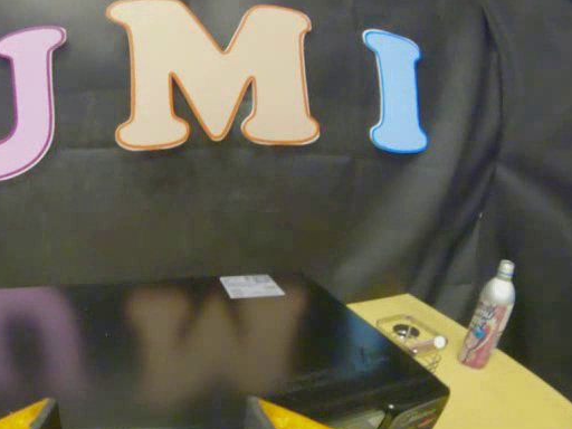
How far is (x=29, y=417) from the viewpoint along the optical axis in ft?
0.291

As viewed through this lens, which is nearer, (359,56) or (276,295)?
(276,295)

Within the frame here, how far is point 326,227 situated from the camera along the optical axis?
0.716 m

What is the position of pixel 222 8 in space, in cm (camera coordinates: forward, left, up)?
(55.5, 6.8, 42.6)

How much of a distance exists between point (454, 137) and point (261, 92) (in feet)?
1.678

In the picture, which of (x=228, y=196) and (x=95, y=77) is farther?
(x=228, y=196)

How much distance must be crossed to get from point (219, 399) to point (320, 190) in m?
0.570

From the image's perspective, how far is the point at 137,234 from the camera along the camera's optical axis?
0.562 meters

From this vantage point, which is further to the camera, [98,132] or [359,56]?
[359,56]

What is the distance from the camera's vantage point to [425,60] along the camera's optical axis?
0.770m

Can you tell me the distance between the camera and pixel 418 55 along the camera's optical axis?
75.8 cm

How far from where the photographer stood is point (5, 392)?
0.396 ft

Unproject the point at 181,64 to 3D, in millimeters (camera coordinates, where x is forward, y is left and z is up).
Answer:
(537, 145, 286)

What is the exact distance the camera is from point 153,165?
1.819 ft

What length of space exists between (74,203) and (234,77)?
0.359 metres

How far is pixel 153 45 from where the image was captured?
51.1cm

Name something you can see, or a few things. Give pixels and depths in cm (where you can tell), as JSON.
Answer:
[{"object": "black toaster oven", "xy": [150, 358], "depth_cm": 18.1}, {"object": "pale tabletop", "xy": [474, 413]}]

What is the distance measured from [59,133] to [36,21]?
24.5 cm
